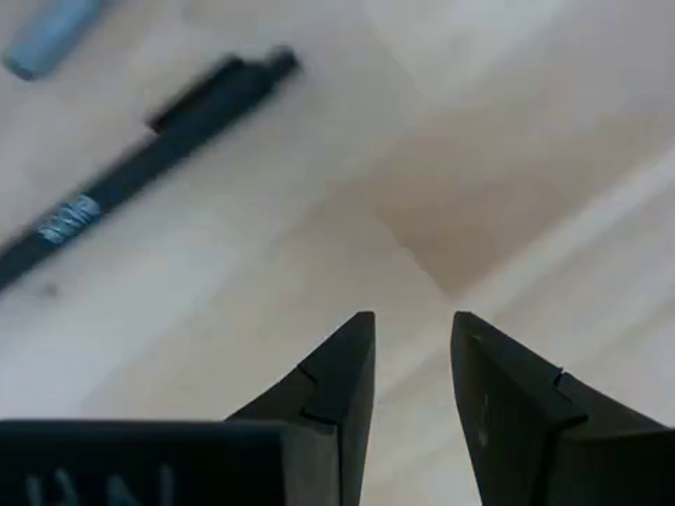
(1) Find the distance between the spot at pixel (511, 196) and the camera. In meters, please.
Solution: Somewhere near 0.124 meters.
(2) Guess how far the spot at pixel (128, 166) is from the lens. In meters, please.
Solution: It's 0.125 meters away.
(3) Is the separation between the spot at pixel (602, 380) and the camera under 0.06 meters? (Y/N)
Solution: N.
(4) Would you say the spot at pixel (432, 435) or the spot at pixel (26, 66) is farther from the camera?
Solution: The spot at pixel (432, 435) sits farther back.
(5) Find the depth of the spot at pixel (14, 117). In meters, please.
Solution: It's roughly 0.128 meters from the lens.
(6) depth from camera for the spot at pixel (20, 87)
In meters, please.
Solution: It's 0.125 meters away.
